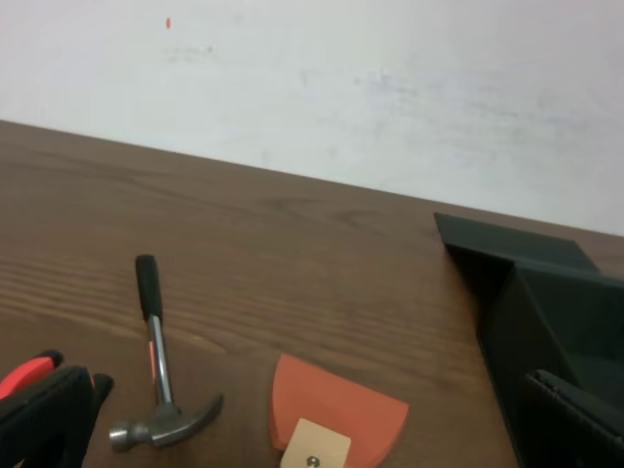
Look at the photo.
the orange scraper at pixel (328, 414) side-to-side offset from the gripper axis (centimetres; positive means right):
+1.4
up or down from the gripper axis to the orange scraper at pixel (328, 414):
down
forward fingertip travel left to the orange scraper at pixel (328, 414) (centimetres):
12.9
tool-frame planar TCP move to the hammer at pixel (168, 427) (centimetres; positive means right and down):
-7.9, +13.3
